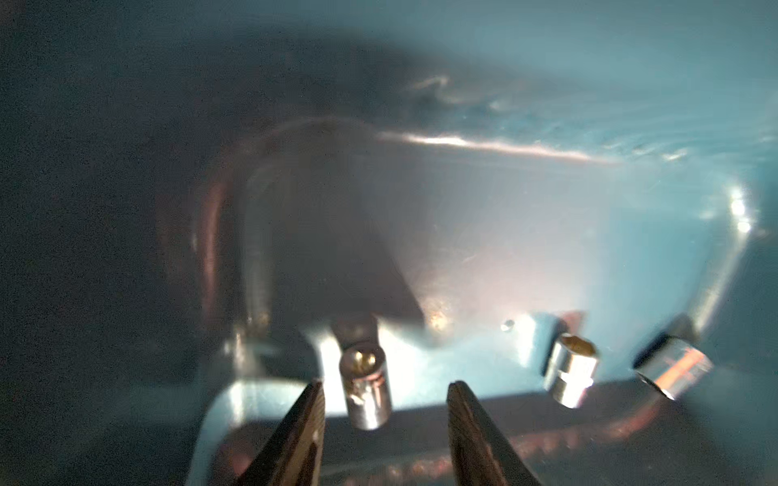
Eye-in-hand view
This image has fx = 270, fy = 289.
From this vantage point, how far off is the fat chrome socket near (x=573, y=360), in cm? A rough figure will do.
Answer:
~11 cm
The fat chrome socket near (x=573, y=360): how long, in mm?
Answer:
~29 mm
